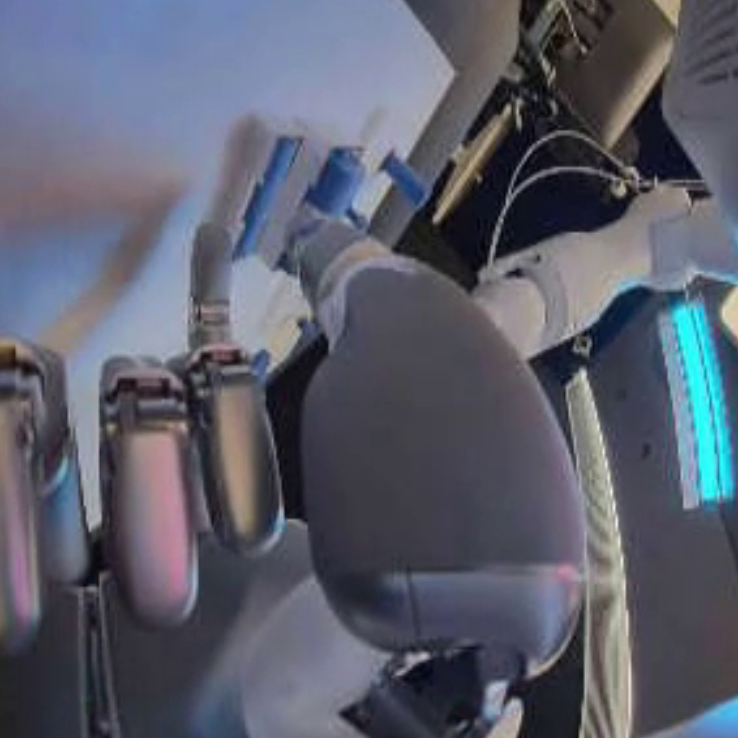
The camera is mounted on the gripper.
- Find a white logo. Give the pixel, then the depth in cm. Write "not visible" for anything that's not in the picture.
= not visible
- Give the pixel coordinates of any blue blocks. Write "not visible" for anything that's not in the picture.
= column 280, row 196
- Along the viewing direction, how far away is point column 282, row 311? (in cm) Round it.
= 31
